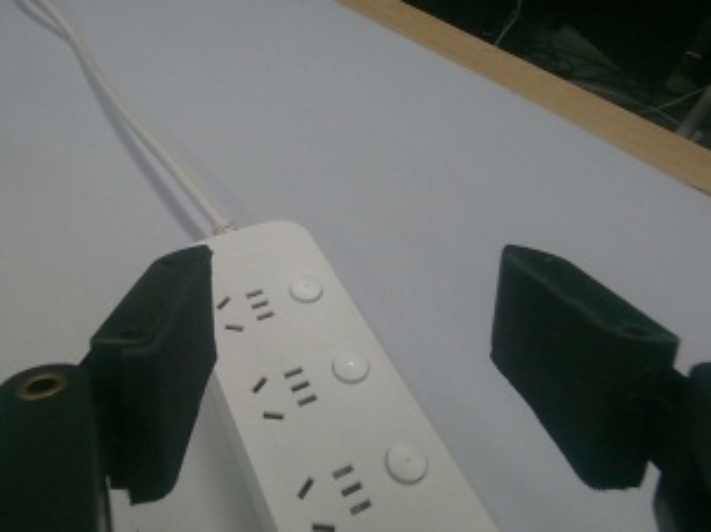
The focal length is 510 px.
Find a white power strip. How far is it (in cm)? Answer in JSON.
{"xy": [349, 467], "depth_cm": 18.0}
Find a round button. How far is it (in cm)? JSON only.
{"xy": [403, 457], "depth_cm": 18.2}
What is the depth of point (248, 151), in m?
0.34
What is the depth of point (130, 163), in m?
0.33
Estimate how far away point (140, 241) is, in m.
0.28
